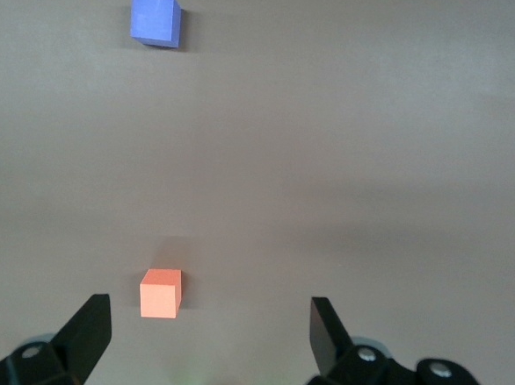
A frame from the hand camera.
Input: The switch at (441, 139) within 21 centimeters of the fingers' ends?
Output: No switch in view.
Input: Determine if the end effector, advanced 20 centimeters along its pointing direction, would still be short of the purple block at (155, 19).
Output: Yes.
